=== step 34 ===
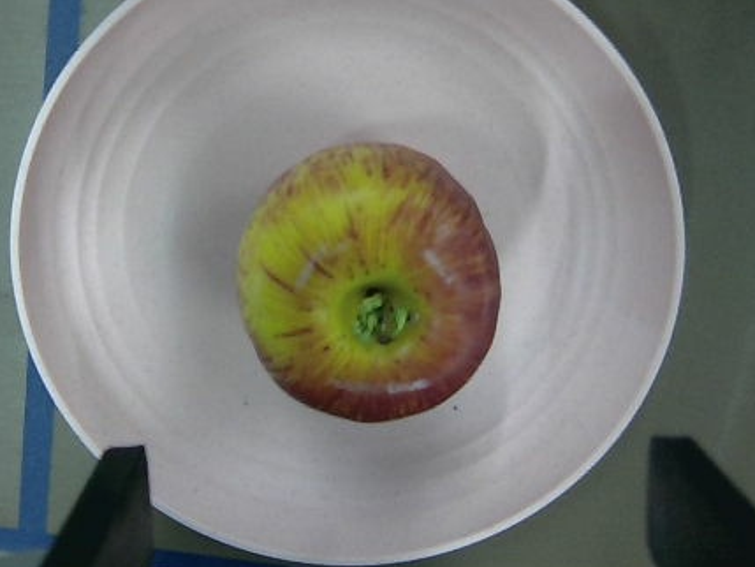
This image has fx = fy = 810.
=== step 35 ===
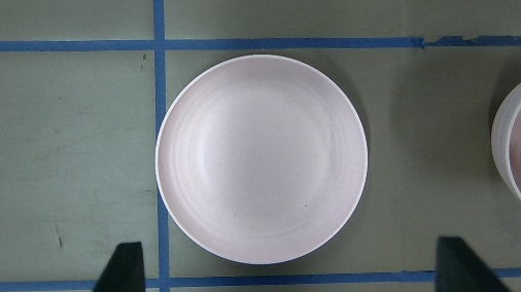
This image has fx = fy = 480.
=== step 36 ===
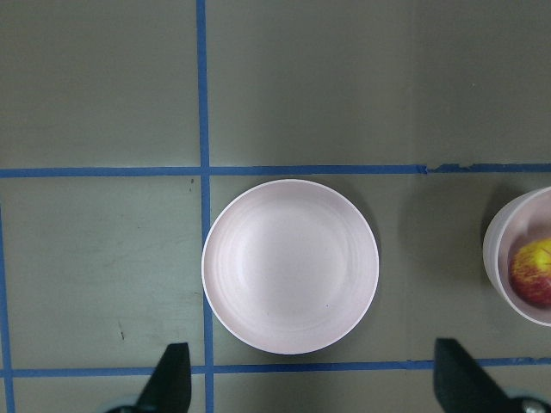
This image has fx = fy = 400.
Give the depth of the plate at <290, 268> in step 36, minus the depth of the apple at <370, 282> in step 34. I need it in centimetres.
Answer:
27.6 cm
